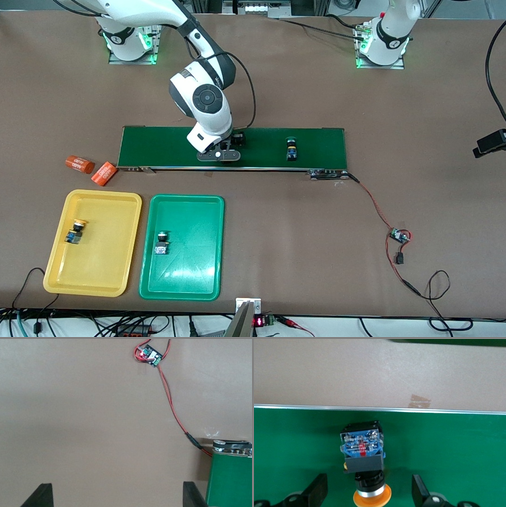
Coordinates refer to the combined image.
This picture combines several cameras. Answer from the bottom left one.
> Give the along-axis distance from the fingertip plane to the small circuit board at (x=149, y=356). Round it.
15 in
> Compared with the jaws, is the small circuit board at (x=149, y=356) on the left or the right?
Right
